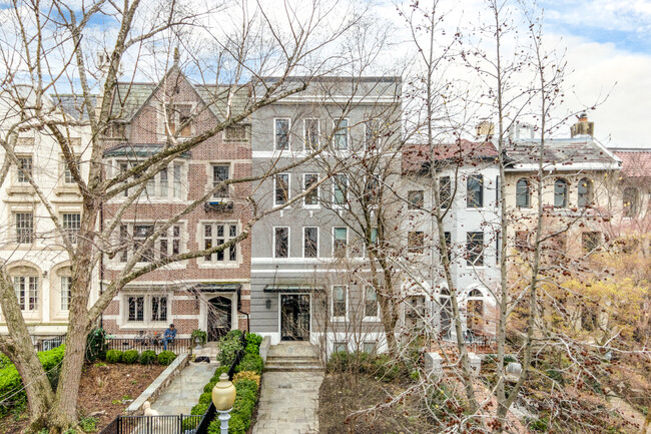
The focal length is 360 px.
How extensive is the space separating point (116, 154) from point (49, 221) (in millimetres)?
6376

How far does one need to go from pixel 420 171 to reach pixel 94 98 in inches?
701

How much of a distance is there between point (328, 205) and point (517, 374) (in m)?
8.87

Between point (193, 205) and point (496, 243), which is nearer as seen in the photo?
point (193, 205)

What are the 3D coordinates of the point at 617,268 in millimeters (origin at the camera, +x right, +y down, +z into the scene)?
(9168, 1604, 11156)

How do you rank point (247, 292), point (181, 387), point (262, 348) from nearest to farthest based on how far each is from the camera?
point (181, 387), point (262, 348), point (247, 292)

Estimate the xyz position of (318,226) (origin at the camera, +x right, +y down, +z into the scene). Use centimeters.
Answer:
(-31, 43, 1695)

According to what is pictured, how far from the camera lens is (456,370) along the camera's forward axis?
16.3ft

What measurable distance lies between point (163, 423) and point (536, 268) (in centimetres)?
917

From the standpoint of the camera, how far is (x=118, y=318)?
1745 centimetres

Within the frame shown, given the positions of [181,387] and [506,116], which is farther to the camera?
[181,387]

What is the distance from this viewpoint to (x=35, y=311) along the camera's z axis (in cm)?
1808

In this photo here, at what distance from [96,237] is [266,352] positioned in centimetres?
926

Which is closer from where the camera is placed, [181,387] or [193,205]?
[193,205]

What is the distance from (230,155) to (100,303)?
10.3 meters

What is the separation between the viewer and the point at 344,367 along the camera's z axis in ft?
36.6

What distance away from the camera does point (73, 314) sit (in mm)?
8633

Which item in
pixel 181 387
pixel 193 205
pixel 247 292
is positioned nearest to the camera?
pixel 193 205

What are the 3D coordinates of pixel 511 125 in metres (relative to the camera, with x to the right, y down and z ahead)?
(2.68, -1.32, 5.13)

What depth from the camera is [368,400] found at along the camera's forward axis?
1111 centimetres

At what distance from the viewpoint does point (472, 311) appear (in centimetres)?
1173

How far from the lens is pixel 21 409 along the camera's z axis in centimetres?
1020

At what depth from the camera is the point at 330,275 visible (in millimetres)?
12266
